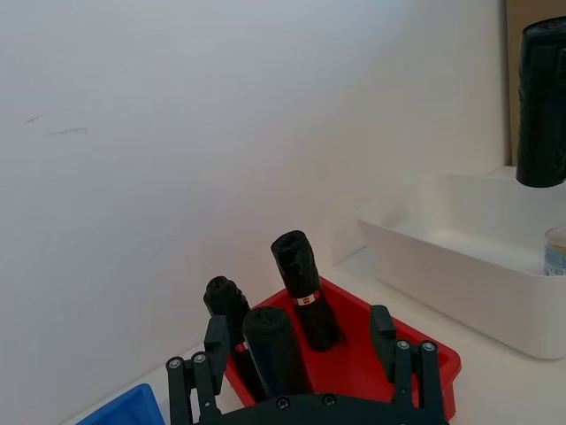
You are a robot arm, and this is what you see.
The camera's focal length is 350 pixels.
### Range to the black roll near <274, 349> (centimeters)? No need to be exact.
27 cm.

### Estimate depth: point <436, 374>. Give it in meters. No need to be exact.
0.14 m.

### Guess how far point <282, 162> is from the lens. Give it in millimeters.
556 mm.

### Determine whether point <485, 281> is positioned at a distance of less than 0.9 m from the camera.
Yes.

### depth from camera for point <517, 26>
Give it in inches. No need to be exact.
29 in.

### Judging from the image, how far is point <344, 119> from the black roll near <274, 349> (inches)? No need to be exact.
17 in.

